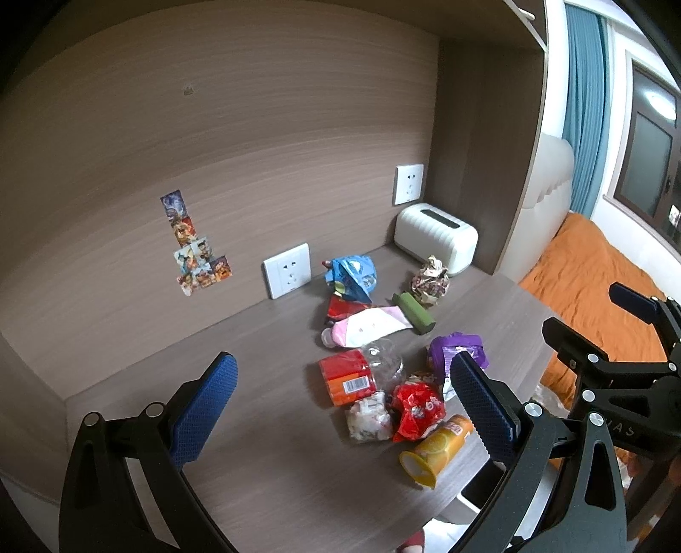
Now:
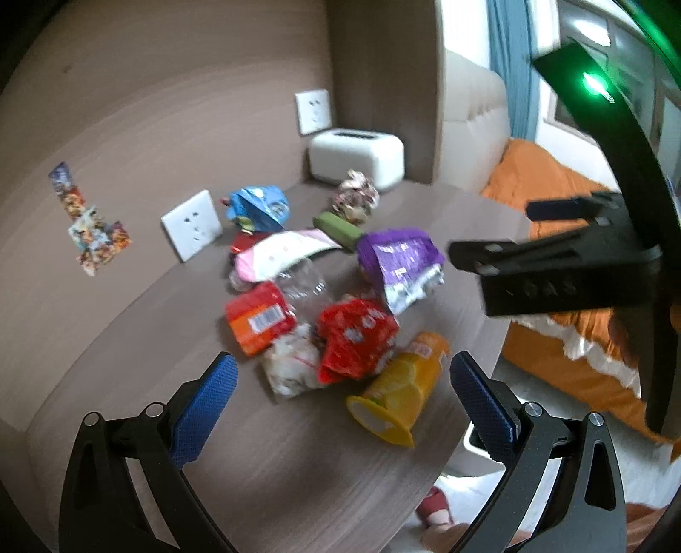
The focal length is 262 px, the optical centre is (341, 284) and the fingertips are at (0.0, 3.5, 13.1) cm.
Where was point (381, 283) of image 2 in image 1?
[442, 376]
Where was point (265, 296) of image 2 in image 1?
[357, 366]
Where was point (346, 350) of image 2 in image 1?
[411, 422]
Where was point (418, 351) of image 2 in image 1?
[453, 429]
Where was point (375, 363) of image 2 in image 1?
[424, 431]
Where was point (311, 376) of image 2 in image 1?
[382, 432]
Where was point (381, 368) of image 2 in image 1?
[426, 435]
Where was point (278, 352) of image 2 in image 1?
[362, 411]
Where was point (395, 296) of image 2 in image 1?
[449, 387]
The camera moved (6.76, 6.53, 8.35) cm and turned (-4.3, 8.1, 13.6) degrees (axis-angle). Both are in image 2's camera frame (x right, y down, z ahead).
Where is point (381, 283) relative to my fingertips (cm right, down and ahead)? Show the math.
In image 1: (442, 376)
Lens distortion: too large to triangulate
Depth ~ 22.9 cm
Right of the camera = (x - centre x) * depth / focal length = (381 - 341) * 22.9 / 262 = 3.5 cm
Down from the camera = (y - centre y) * depth / focal length = (283 - 284) * 22.9 / 262 = -0.1 cm
Offset = (right, down, depth) - fingertips = (3.5, -0.1, 22.9) - (0.0, 3.5, 13.1) = (3.5, -3.6, 9.8) cm
If I closed now, would that point be between the fingertips? no
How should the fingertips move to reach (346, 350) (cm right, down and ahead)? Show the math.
In image 1: (411, 422)
Lens distortion: too large to triangulate
Depth ~ 18.7 cm
Right of the camera = (x - centre x) * depth / focal length = (346 - 341) * 18.7 / 262 = 0.4 cm
Down from the camera = (y - centre y) * depth / focal length = (350 - 284) * 18.7 / 262 = 4.7 cm
Offset = (right, down, depth) - fingertips = (0.4, 4.7, 18.7) - (0.0, 3.5, 13.1) = (0.4, 1.2, 5.6) cm
If I closed now, would that point be between the fingertips? no
